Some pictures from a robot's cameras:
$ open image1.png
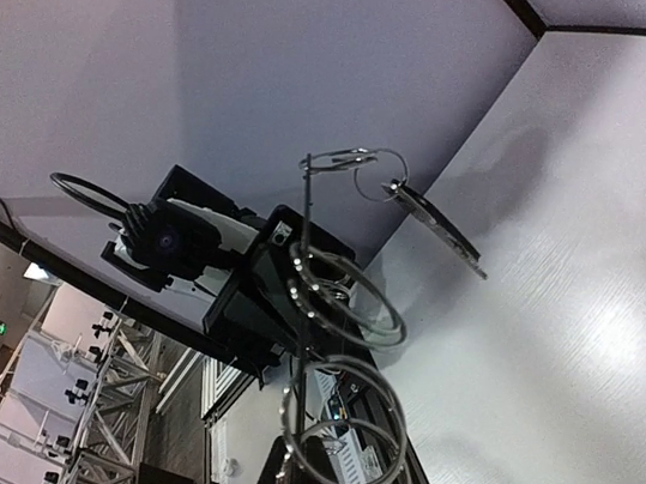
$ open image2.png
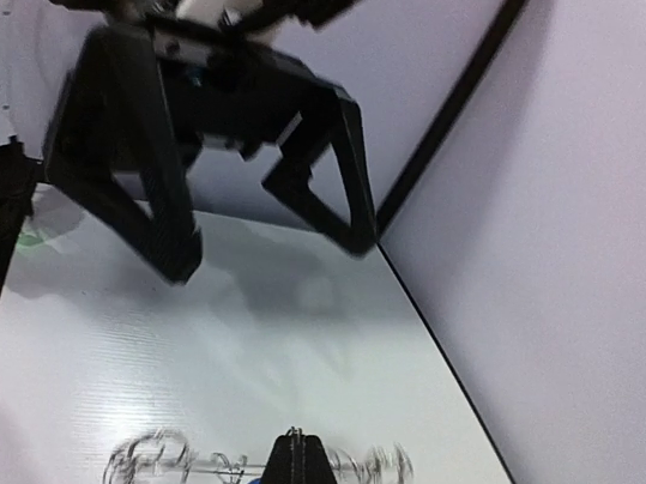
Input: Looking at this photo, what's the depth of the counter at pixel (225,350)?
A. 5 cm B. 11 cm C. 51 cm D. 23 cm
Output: C.
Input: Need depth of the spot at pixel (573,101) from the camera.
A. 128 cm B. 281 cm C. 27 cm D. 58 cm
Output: D.
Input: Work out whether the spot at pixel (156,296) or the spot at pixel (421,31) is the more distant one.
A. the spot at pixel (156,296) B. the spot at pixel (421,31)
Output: B.
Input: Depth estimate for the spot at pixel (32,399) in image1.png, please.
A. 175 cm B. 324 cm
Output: B.
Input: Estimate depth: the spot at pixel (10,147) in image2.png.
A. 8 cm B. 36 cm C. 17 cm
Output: B.
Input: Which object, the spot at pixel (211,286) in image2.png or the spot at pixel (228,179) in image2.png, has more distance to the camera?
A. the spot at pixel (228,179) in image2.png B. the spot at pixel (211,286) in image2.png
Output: A.
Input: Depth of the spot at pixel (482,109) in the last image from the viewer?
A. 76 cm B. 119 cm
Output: A.
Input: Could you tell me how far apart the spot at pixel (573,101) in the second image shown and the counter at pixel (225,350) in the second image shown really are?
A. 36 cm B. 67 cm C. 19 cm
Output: B.
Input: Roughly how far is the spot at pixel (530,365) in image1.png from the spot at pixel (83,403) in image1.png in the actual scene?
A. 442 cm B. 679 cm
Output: A.
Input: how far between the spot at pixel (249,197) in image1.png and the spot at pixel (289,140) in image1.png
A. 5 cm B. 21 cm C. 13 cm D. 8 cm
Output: C.
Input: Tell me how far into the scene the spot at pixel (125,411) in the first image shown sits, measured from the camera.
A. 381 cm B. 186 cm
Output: A.
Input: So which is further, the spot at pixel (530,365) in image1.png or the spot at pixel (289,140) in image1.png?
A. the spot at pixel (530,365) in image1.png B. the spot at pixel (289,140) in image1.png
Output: B.
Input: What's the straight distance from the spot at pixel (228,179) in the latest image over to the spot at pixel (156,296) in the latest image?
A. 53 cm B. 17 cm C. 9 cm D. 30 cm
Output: D.
